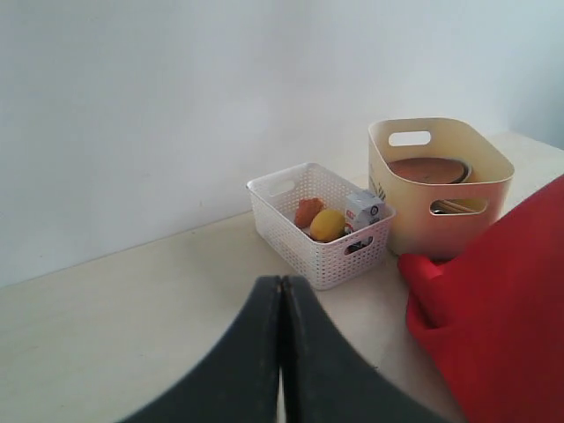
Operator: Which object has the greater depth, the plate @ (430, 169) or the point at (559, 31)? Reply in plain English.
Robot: Checking the plate @ (430, 169) against the point at (559, 31), the farther from the camera turns out to be the point at (559, 31).
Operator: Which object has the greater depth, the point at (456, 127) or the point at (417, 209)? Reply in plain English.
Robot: Checking the point at (456, 127) against the point at (417, 209), the farther from the camera turns out to be the point at (456, 127).
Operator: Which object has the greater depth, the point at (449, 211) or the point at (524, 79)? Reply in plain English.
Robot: Checking the point at (449, 211) against the point at (524, 79), the farther from the camera turns out to be the point at (524, 79).
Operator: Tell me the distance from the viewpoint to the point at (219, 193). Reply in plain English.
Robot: The distance from the camera to the point at (219, 193) is 0.766 meters.
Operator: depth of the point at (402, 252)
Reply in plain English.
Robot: From the viewpoint of this photo, the point at (402, 252) is 0.668 meters away.
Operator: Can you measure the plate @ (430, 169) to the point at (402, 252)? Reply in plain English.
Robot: Measured point to point, the plate @ (430, 169) and the point at (402, 252) are 0.183 meters apart.
